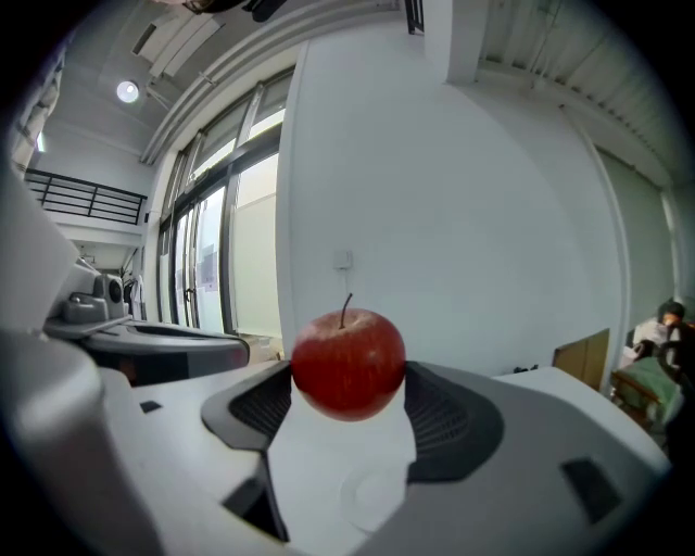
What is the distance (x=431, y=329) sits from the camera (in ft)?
2.07

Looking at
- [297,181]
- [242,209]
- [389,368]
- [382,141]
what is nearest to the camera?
[389,368]

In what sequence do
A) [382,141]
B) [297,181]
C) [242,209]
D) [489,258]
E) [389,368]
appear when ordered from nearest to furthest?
[389,368] → [489,258] → [382,141] → [297,181] → [242,209]

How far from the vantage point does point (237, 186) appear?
143.6 centimetres

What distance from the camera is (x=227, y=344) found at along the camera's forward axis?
91 mm

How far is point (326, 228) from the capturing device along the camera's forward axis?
0.77 m

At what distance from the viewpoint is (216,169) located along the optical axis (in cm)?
142.8

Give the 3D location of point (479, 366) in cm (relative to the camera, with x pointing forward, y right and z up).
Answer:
(55.6, 57.3, -38.7)

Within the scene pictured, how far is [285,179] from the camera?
2.753ft

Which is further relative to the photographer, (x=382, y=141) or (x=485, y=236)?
(x=382, y=141)

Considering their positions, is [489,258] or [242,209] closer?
[489,258]

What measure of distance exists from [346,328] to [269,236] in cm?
139.9

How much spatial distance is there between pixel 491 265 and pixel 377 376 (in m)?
0.77

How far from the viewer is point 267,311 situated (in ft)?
4.13

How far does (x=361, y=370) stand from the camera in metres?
0.07

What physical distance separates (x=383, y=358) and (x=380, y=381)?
0.037 feet

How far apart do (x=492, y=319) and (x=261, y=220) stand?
1710 mm

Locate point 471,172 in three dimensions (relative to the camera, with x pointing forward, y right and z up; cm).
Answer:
(57.9, 57.3, 49.5)

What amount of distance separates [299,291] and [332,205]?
459 mm

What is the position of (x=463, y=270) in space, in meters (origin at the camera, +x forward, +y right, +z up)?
(0.600, 0.473, 0.030)

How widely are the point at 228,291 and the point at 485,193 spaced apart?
2016 mm

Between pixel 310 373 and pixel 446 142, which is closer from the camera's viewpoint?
pixel 310 373

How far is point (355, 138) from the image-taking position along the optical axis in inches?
28.83
